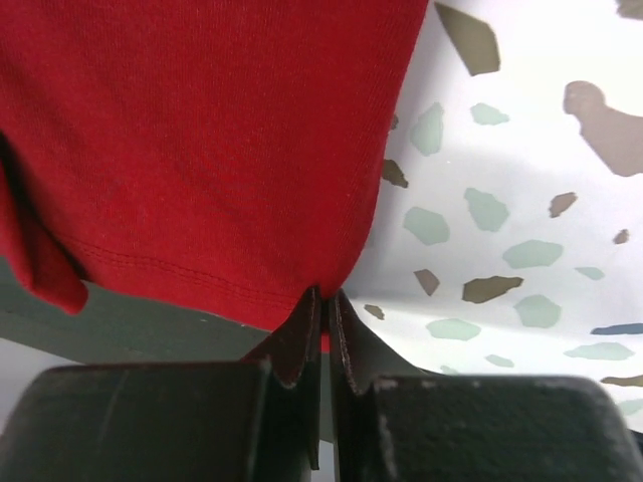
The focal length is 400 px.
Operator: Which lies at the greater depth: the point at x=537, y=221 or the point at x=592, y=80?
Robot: The point at x=537, y=221.
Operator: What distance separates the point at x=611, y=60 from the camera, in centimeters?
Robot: 7.7 centimeters.
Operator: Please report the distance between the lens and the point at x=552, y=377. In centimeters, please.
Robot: 3.4 centimeters.
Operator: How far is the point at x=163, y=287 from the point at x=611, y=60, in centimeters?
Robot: 16.2 centimeters.
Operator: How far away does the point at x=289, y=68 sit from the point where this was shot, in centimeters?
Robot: 9.3 centimeters.
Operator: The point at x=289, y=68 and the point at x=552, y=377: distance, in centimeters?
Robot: 8.5 centimeters.
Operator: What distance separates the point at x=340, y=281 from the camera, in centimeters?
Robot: 13.2 centimeters.
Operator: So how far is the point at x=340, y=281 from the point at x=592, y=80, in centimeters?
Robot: 8.5 centimeters.
